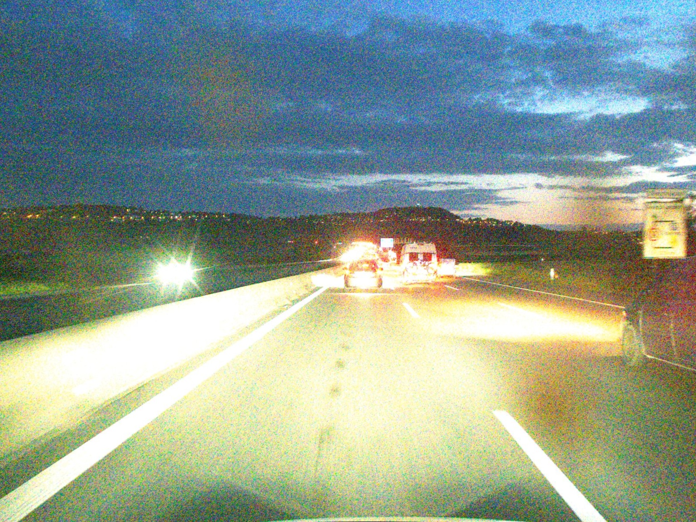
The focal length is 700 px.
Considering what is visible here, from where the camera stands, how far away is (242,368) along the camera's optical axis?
966cm

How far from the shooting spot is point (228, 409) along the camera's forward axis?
7.14 metres

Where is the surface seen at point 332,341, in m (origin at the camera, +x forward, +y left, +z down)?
(13.08, 0.29, 1.43)

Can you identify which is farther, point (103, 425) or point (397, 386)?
point (397, 386)

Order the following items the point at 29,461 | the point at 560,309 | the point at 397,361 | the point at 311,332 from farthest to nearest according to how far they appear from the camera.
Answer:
the point at 560,309 > the point at 311,332 > the point at 397,361 > the point at 29,461

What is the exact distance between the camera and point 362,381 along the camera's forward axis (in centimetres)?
879

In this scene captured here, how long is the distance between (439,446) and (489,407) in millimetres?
1686

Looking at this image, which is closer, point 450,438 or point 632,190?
point 450,438

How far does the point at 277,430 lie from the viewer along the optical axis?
6.35 metres

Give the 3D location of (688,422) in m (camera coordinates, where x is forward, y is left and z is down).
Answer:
(6.58, -3.22, 1.46)

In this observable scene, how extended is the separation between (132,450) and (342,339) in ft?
26.3

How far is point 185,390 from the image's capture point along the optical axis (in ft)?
26.6

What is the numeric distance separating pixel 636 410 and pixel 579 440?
1.48m

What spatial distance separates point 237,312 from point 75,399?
9102mm

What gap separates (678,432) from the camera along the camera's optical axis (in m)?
6.23

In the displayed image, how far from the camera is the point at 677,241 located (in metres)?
34.6

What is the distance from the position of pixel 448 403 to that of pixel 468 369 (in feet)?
7.95

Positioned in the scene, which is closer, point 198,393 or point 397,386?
point 198,393

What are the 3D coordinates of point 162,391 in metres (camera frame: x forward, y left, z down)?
(8.03, 2.10, 1.41)

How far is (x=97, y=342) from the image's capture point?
7.83 m

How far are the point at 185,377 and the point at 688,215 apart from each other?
123ft

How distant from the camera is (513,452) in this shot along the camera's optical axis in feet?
18.3

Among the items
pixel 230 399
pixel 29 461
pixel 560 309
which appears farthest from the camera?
pixel 560 309
